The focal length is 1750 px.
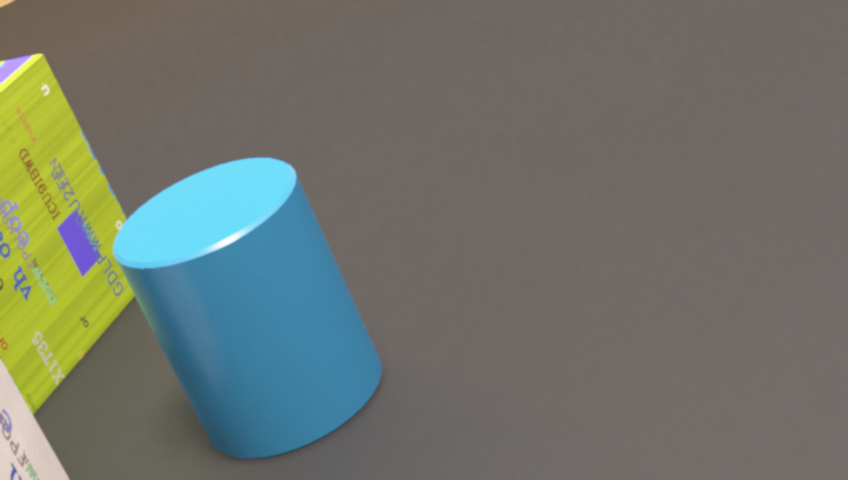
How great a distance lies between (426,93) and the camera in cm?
71.3

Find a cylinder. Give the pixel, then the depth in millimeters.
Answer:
[250,307], 491 millimeters

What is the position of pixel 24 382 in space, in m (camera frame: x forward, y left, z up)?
(0.591, 0.135, -0.048)

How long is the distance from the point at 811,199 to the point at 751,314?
0.059 meters

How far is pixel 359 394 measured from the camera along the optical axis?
20.39 inches

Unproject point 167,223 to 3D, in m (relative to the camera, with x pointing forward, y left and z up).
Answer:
(0.507, 0.074, 0.005)

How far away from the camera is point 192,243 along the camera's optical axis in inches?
19.24

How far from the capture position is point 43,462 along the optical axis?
1.604 feet

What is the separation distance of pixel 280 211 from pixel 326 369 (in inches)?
1.97

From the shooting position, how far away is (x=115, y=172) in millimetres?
765

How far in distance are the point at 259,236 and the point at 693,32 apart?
0.813ft

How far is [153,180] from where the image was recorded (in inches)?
29.14

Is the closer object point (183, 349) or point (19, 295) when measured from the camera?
point (183, 349)

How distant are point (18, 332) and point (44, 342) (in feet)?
0.043

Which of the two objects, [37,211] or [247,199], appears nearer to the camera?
[247,199]

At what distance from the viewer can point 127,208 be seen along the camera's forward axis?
0.724 meters

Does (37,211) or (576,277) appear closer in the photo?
(576,277)

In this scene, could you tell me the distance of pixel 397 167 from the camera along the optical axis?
2.168ft
